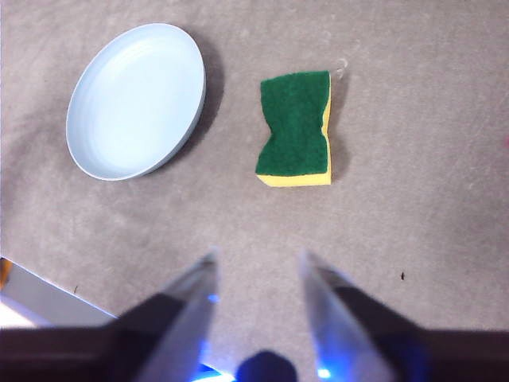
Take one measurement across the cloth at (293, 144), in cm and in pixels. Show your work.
Actual span ≈ 10.4 cm
Edges: (293, 73), (293, 186)
Span in pixels = 186 − 73 = 113 px
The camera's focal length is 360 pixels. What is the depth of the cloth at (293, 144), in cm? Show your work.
Distance = focal length × actual span ÷ span in pixels = 360 × 10.4 ÷ 113 = 33.1 cm
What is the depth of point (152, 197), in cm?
40.6
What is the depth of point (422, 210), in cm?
29.4
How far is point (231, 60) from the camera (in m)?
0.413
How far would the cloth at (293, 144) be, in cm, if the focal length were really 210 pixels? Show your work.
Distance = focal length × actual span ÷ span in pixels = 210 × 10.4 ÷ 113 = 19.3 cm
